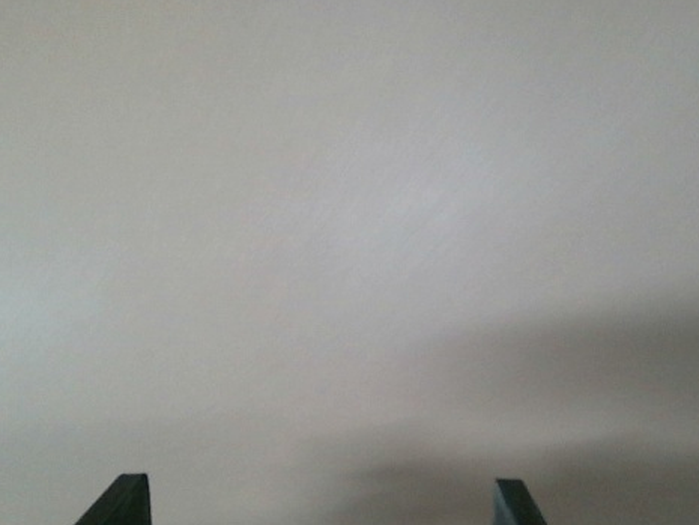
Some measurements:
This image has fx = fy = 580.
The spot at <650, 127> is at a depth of 0.200 metres.
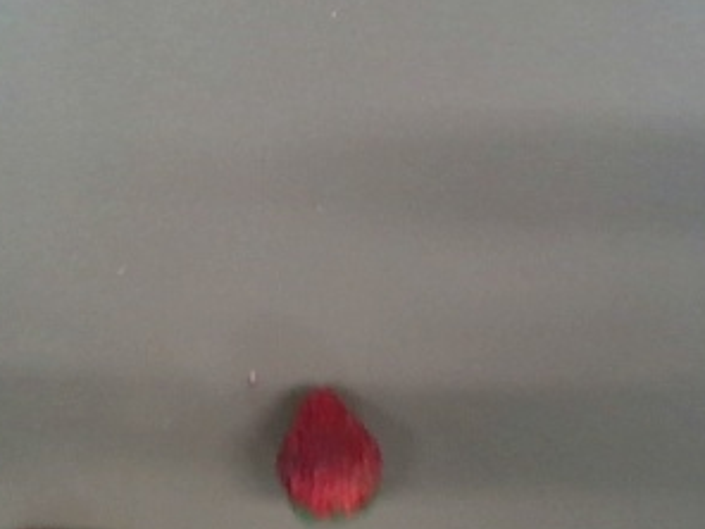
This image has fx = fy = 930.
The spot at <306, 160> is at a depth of 0.275 metres.
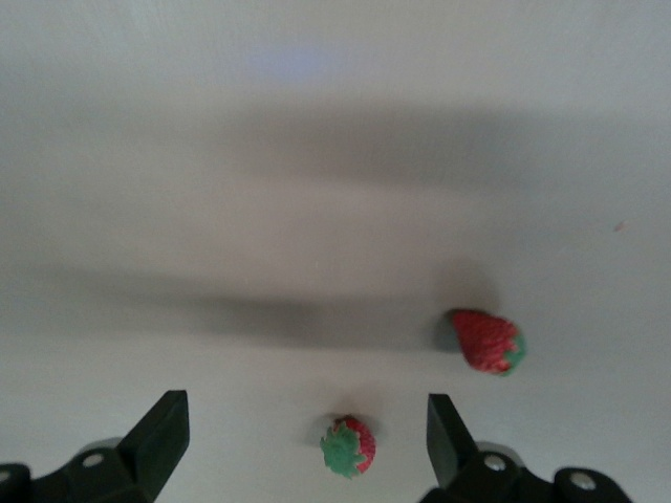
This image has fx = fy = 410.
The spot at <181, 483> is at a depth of 0.275 metres.
